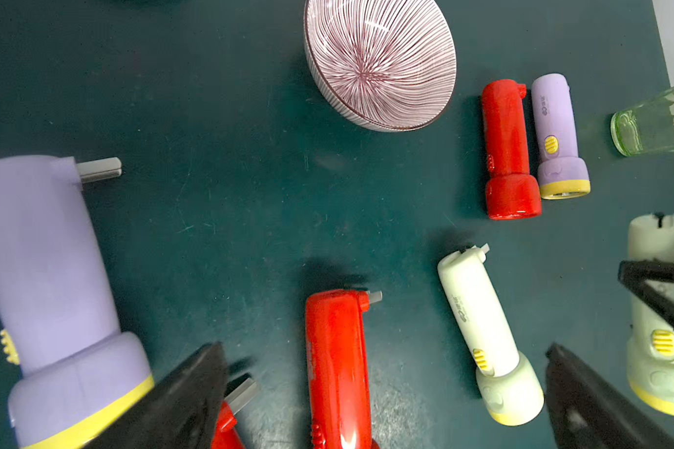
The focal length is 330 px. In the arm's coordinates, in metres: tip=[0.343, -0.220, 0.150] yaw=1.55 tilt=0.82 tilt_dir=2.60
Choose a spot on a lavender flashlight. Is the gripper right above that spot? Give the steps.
Lavender flashlight: at (562, 169)
Where the gripper would land: (287, 306)
Gap right in the picture ≈ 0.245 m
Gap up in the picture ≈ 0.106 m
Picture right, in the arm's axes = (cos(yaw), sin(yaw)) = (cos(1.55), sin(1.55)) = (0.021, 1.000)
Picture up, in the arm's axes = (-sin(yaw), cos(yaw)) = (-1.000, 0.021)
Move = gap right · picture right + gap up · picture up = 0.245 · (0.021, 1.000) + 0.106 · (-1.000, 0.021) = (-0.101, 0.247) m
Goal = tip + move = (0.343, -0.220) + (-0.101, 0.247) = (0.242, 0.027) m
Length of the move = √((-0.101)² + 0.247²) = 0.267 m
Lined up (within 0.02 m)? 0.267 ≥ 0.02, so no
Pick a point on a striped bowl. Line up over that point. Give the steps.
Striped bowl: at (379, 49)
Where the gripper would land: (287, 306)
Gap right in the picture ≈ 0.056 m
Gap up in the picture ≈ 0.180 m
Picture right, in the arm's axes = (cos(yaw), sin(yaw)) = (cos(1.55), sin(1.55)) = (0.021, 1.000)
Picture up, in the arm's axes = (-sin(yaw), cos(yaw)) = (-1.000, 0.021)
Move = gap right · picture right + gap up · picture up = 0.056 · (0.021, 1.000) + 0.180 · (-1.000, 0.021) = (-0.179, 0.060) m
Goal = tip + move = (0.343, -0.220) + (-0.179, 0.060) = (0.164, -0.160) m
Length of the move = √((-0.179)² + 0.060²) = 0.189 m
Lined up to begin with (within 0.02 m)? 0.189 ≥ 0.02, so no
